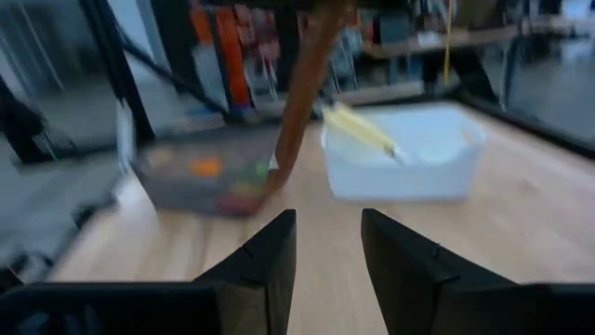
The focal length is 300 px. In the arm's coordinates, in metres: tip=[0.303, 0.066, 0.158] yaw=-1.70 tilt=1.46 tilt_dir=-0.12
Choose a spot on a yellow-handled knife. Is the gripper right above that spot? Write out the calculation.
Yellow-handled knife: pixel (361, 130)
Where the gripper would land: below the image
Error right in the image ~ 0.068 m
Error up in the image ~ 0.332 m
Image right, in the arm's axes = (cos(yaw), sin(yaw)) = (cos(-1.70), sin(-1.70)) = (-0.129, -0.992)
Image up, in the arm's axes = (-sin(yaw), cos(yaw)) = (0.992, -0.129)
Move = error right * image right + error up * image up = 0.068 * (-0.129, -0.992) + 0.332 * (0.992, -0.129) = (0.321, -0.110) m
Goal = tip + move = (0.303, 0.066) + (0.321, -0.110) = (0.624, -0.044) m
Distance to move = sqrt(0.321**2 + (-0.110)**2) = 0.339 m
Lined up (within 0.02 m)? 0.339 >= 0.02, so no
